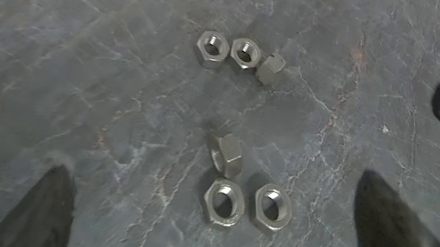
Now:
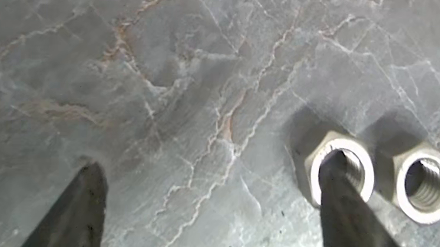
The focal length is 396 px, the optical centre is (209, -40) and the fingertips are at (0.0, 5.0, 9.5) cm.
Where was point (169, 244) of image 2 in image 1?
out of view
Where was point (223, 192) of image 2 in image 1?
[160, 226]
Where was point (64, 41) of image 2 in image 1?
[70, 140]
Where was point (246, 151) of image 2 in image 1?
[173, 200]
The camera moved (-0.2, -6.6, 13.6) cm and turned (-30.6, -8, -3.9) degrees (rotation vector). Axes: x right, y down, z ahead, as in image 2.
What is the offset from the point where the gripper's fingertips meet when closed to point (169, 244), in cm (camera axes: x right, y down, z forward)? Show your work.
In image 1: out of view, so can't triangulate
Estimated depth ~ 12.7 cm
Right of the camera ~ -1.3 cm
Down from the camera ~ 8.6 cm
Offset = (right, down, depth) - fingertips = (-1.3, 8.6, 12.7) - (0.0, 5.0, 9.5) = (-1.3, 3.6, 3.2) cm
Between the fingers? no
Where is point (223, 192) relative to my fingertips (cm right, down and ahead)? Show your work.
In image 1: (160, 226)
Lens distortion: small
With the camera's turn undone = (160, 226) rotated by (30.6, 8, 3.9) degrees = (212, -20)
Disparity in y = -20 - 192 = -212 px
Pixels from centre = -20 - (-40) = 20 px
Depth = (focal length * move down - pixels from centre * move ahead) / disparity = (396 * (-6.6) - 20 * 13.6) / (-212) = (-2613.6 - 272) / (-212) = -2885.6 / (-212) = 13.6 cm
Right of the camera ~ 0.5 cm
Down from the camera ~ 7.5 cm
Offset = (right, down, depth) - fingertips = (0.5, 7.5, 13.6) - (0.0, 5.0, 9.5) = (0.5, 2.5, 4.1) cm
Between the fingers? no
